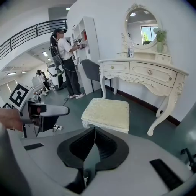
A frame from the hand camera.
<question>Tell me how far into the scene the point at (60, 57) sits, measured from the camera.</question>
<answer>35.2 in</answer>
<question>what is distance of the point at (74, 74) to the camera</question>
<answer>45.9 in</answer>
<question>Quick check: how far is the stool located at (107, 113) from the point at (97, 48)?</question>
<answer>58.7 in</answer>
